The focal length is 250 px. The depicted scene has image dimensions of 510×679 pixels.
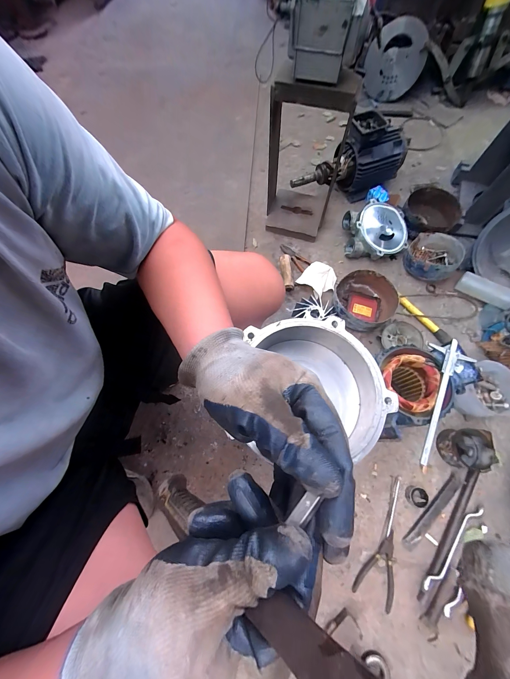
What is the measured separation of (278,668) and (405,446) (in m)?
0.75

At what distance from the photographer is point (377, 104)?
1160 millimetres

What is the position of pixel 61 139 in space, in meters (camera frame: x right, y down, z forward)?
(-0.151, -0.157, 0.196)

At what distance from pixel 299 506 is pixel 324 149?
135.6cm

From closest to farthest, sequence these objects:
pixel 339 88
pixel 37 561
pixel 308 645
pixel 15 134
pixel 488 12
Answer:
pixel 308 645 < pixel 15 134 < pixel 37 561 < pixel 339 88 < pixel 488 12

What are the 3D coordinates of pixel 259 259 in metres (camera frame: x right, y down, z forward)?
(0.007, -0.139, 0.435)

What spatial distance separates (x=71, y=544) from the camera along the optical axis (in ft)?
1.09

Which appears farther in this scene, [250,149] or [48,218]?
[250,149]

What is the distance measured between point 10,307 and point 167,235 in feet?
0.58

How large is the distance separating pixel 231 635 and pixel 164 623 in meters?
0.04

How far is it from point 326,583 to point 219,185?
4.590 feet

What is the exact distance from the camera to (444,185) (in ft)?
3.39

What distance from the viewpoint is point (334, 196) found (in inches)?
40.63

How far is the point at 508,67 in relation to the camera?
105.6 centimetres

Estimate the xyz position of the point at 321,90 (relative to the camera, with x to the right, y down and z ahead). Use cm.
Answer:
(15.5, -58.3, 58.5)

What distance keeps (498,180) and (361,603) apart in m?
1.27

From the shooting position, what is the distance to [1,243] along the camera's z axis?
0.18m

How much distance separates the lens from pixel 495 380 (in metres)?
0.73

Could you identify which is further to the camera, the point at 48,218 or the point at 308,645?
the point at 48,218

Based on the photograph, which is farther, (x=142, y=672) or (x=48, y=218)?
(x=48, y=218)

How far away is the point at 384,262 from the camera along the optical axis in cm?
95.1

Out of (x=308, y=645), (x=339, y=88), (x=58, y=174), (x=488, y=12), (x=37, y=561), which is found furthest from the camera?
(x=488, y=12)

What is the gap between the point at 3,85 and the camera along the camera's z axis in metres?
0.16
